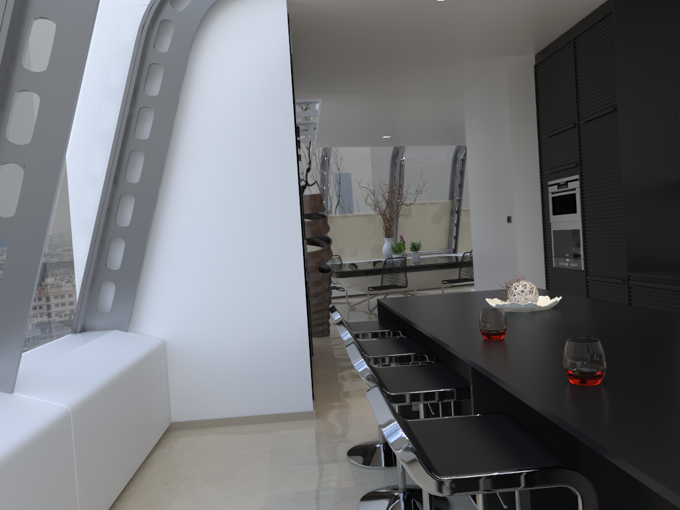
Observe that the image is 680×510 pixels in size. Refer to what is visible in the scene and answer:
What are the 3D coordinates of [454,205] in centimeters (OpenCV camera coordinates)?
(254, -110, 1301)

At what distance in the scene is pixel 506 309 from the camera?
273 centimetres

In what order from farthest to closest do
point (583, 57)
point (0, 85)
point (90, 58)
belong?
1. point (583, 57)
2. point (90, 58)
3. point (0, 85)

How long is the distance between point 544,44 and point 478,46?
0.63 m

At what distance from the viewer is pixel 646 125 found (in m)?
4.36

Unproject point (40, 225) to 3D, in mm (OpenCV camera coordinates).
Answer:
(-1197, -120, 2359)

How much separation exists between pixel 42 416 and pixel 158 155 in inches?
83.6

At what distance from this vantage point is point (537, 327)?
7.43ft

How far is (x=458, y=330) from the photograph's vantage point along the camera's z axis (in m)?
2.32

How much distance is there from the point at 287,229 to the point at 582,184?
2595 mm

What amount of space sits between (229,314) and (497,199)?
3.39 metres

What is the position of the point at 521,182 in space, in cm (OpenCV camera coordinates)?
(177, -71, 575)

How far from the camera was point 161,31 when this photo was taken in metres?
4.00

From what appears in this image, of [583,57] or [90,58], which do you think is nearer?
[90,58]

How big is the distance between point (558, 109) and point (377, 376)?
13.4 ft

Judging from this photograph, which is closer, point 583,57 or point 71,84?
point 71,84

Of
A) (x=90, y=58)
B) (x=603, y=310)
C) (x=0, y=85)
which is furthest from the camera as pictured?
(x=90, y=58)

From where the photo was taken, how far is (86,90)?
10.5 ft

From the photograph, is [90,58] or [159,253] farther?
[159,253]

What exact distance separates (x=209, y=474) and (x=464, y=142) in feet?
30.0

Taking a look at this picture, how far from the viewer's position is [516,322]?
95.4 inches

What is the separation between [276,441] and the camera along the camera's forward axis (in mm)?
3702

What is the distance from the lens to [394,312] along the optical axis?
3.06 metres
